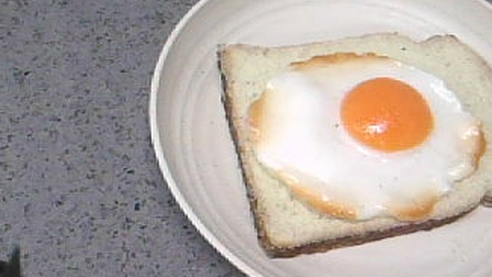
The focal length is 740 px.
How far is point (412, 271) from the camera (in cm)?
31.8
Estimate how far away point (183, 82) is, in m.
0.349
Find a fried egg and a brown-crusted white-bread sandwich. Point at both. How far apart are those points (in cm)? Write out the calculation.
Fried egg: pixel (367, 135), depth ≈ 32.6 cm
Brown-crusted white-bread sandwich: pixel (292, 229), depth ≈ 30.6 cm
Offset in the image plane ≈ 5.1 cm
Depth offset = 32.6 - 30.6 = 2.0 cm
Total distance = sqrt(offset in the image plane^2 + depth offset^2) = sqrt(5.1^2 + 2.0^2) = 5.5 cm
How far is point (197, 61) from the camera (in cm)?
35.8
